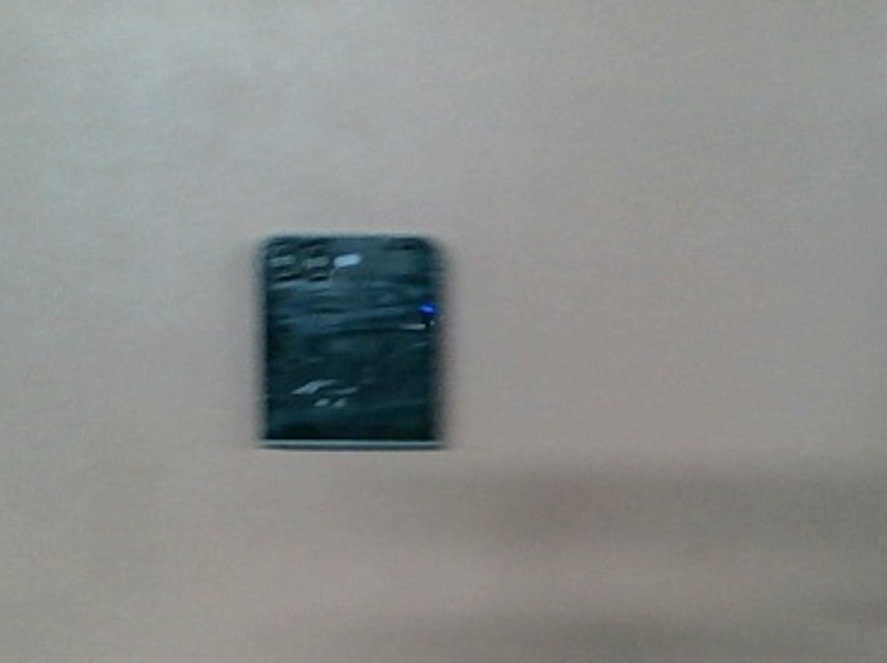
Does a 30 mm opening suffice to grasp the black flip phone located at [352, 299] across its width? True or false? False
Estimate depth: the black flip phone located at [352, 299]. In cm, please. ~37 cm
